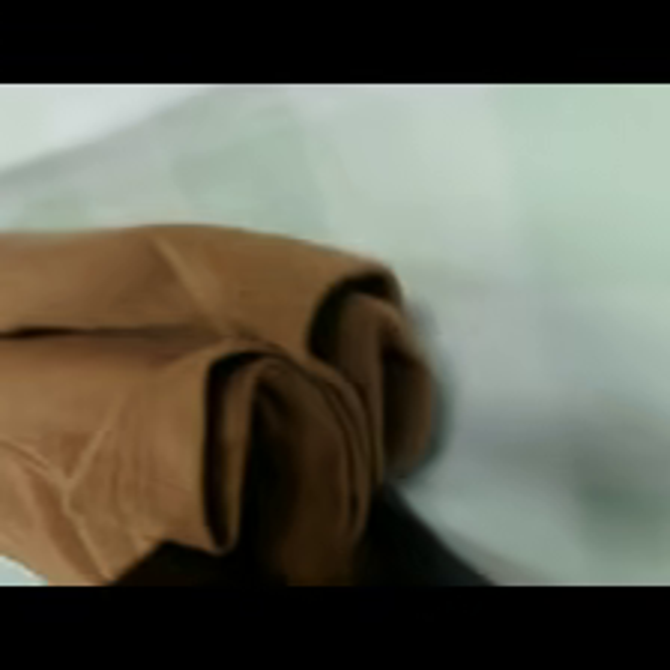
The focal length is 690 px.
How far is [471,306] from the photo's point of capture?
0.469 feet

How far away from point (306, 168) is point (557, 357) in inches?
2.62

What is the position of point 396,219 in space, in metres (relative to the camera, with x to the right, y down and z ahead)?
(0.022, -0.032, 0.144)

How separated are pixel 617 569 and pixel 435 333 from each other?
63 mm

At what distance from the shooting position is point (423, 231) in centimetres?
14.2

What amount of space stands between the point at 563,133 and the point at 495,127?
0.040 feet

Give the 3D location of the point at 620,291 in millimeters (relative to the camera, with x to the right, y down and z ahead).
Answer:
(59, -15, 124)

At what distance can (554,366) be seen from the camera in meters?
0.137

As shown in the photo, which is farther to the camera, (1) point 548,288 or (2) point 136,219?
(2) point 136,219

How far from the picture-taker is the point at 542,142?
0.121 metres

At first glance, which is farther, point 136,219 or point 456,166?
point 136,219

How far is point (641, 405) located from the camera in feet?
0.424

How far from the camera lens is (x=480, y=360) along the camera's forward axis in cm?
14.7

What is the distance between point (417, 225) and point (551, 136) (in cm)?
3.2

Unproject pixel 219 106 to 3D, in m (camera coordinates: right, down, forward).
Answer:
(-0.016, -0.061, 0.158)

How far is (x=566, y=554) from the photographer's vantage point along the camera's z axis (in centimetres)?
15.1

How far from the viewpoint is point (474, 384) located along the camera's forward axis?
15.0 centimetres

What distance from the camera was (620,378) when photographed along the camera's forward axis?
0.130 meters

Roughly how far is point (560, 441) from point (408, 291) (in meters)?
0.045

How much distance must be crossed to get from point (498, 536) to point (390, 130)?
0.094m
